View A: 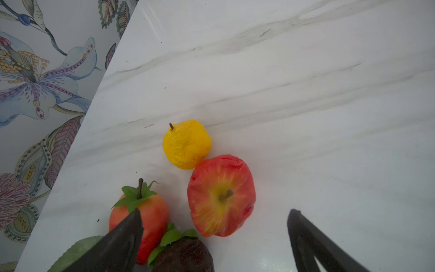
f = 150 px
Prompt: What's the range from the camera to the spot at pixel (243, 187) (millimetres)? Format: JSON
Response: {"value_mm": 127}

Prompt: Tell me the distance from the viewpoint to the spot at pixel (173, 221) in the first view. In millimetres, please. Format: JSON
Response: {"value_mm": 186}

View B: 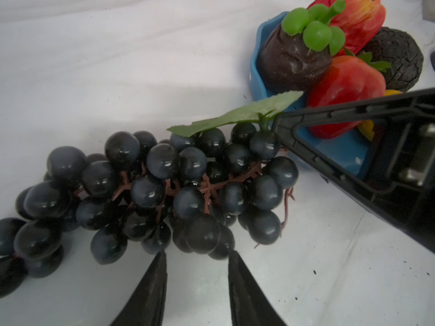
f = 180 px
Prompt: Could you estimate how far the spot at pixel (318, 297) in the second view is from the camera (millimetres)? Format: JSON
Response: {"value_mm": 160}

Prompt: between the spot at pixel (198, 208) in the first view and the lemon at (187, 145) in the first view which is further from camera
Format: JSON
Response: {"value": "lemon at (187, 145) in the first view"}

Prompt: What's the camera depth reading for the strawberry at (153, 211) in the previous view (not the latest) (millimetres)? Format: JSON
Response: {"value_mm": 157}

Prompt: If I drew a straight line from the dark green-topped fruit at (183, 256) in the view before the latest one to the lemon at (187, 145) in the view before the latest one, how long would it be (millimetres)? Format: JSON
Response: {"value_mm": 95}

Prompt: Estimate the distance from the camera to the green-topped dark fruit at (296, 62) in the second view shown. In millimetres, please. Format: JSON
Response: {"value_mm": 153}

